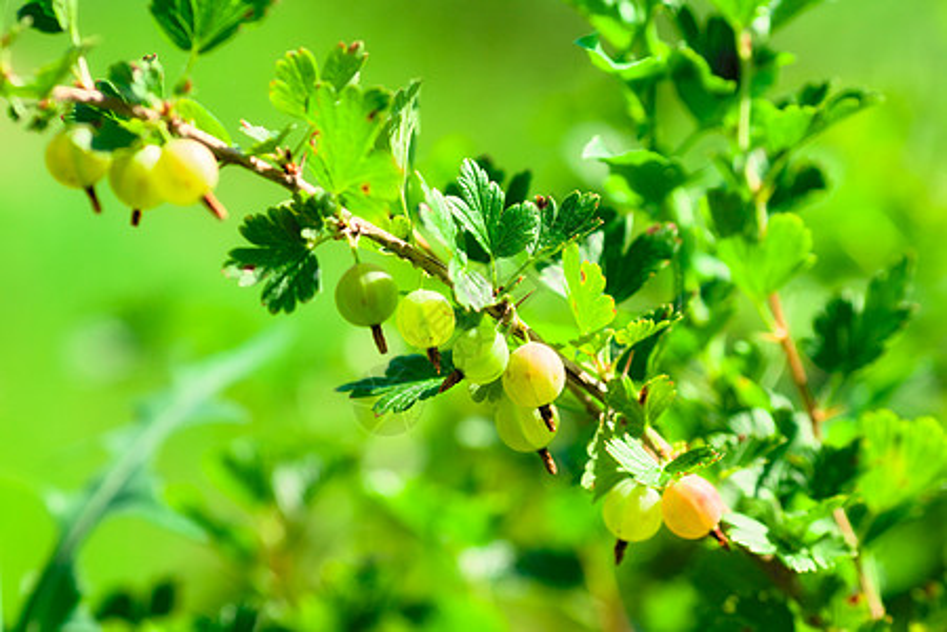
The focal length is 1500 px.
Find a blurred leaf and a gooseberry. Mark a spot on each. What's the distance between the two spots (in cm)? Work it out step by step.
Blurred leaf: at (280, 253), depth ≈ 35.0 cm
Gooseberry: at (367, 298), depth ≈ 34.4 cm
Difference in the image plane ≈ 2.3 cm
Depth difference = 35.0 - 34.4 = 0.6 cm
Distance = sqrt(difference in the image plane^2 + depth difference^2) = sqrt(2.3^2 + 0.6^2) = 2.4 cm
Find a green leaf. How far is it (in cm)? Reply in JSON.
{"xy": [354, 150], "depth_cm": 34.4}
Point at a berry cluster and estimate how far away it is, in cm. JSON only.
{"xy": [135, 171], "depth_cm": 33.5}
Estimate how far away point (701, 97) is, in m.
0.434
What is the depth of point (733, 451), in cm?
38.6
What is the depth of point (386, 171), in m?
0.347
